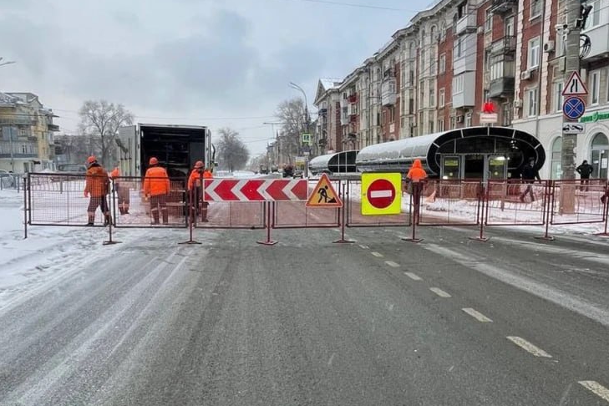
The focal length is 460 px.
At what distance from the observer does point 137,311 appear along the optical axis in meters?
5.41

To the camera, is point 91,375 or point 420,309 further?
point 420,309

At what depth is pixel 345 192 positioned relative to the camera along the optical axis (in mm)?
10982

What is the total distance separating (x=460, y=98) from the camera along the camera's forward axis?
125ft

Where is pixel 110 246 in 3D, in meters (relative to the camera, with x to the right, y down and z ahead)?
(-4.07, 0.92, 9.73)

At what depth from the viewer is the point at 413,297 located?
19.6 feet

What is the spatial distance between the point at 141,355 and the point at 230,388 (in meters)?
1.09

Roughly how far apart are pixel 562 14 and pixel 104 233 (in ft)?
89.3

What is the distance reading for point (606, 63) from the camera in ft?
81.7

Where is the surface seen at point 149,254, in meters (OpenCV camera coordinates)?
(-3.02, 1.00, 9.01)

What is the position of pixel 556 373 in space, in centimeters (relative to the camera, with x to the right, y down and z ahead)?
(204, 137, 373)

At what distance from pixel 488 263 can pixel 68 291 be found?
6.70 metres

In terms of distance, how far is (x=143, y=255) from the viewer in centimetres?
892

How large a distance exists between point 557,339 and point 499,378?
122cm

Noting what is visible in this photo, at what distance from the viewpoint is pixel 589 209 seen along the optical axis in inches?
536

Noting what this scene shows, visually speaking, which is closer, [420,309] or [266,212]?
[420,309]

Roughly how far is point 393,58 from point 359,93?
15754mm

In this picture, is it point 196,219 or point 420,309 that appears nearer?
point 420,309

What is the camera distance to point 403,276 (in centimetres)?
718

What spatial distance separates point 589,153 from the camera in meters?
26.3

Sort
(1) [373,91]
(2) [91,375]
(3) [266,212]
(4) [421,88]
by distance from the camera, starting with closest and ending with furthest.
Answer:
(2) [91,375] → (3) [266,212] → (4) [421,88] → (1) [373,91]

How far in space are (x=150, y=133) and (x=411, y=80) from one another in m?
39.8

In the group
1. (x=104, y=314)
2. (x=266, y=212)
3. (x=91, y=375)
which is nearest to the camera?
(x=91, y=375)
